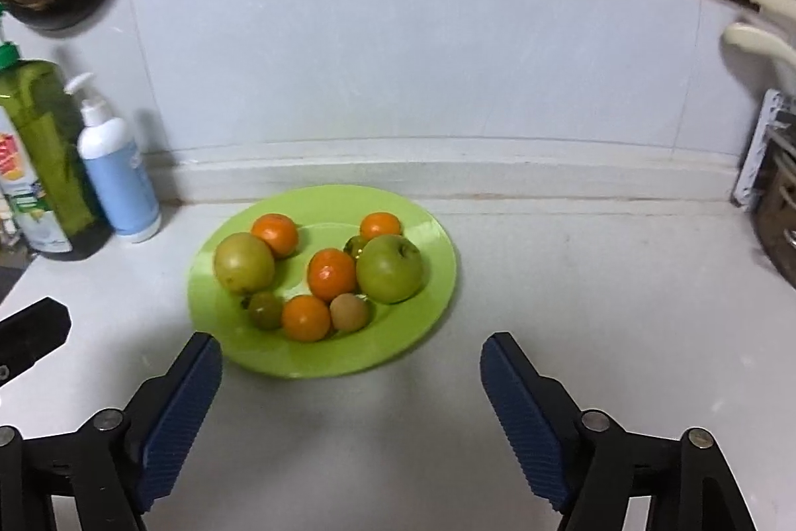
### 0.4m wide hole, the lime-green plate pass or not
Yes.

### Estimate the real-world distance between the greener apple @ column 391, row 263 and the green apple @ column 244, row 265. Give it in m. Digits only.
0.109

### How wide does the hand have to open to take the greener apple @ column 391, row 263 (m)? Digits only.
0.047

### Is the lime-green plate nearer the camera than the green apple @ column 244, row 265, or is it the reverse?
green apple

